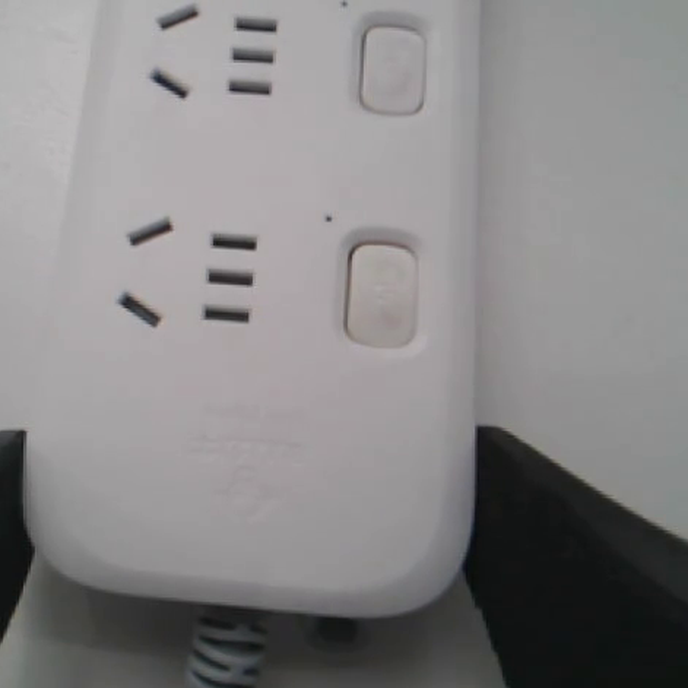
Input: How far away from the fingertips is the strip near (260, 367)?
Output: About 1.0 in
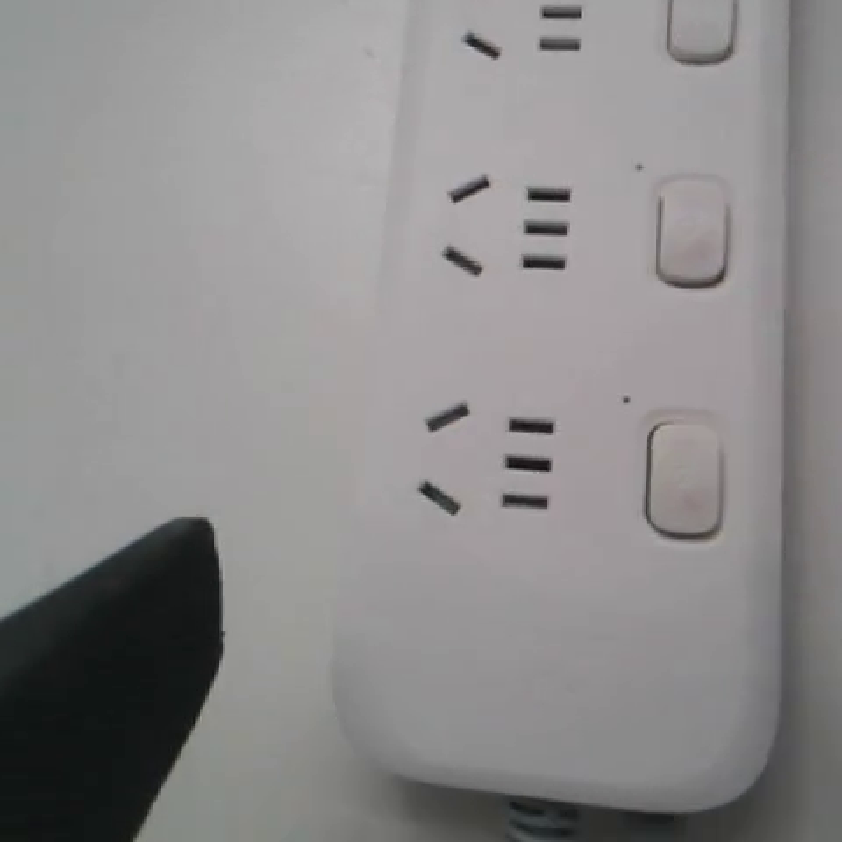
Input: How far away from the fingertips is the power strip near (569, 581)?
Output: About 0.6 in
